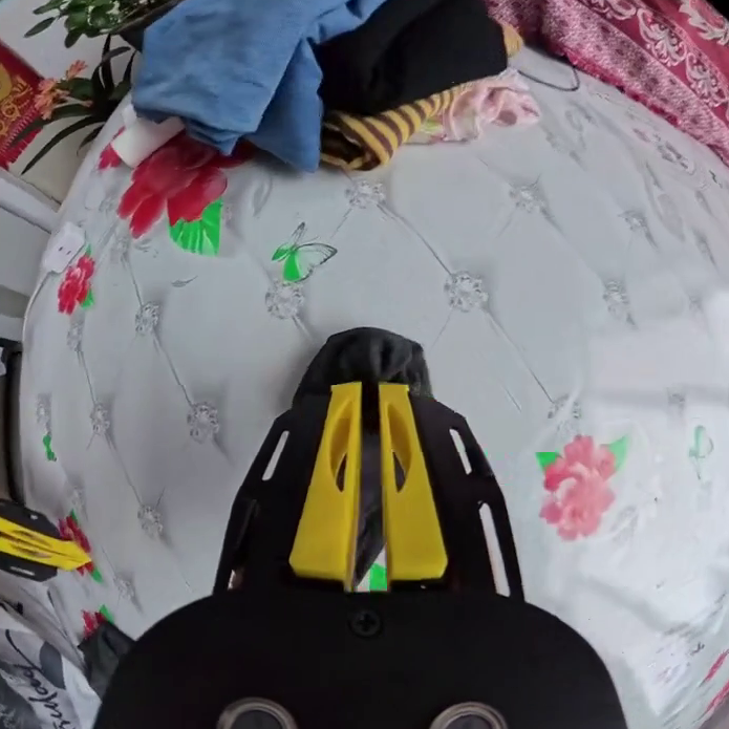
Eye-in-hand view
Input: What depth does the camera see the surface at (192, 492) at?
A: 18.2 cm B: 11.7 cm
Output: A
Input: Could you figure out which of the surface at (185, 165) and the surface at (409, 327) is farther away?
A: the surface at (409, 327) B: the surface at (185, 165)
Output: B
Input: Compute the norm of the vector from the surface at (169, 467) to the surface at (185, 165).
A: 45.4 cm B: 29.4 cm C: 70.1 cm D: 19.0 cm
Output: B
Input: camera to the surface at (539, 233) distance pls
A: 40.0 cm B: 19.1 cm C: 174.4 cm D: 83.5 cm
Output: B
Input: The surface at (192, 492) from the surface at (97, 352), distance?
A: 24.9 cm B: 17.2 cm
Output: B
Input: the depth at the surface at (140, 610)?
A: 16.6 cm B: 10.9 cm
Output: A
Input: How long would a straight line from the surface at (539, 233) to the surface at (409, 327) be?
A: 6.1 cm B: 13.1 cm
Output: B
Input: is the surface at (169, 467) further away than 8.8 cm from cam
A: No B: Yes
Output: B
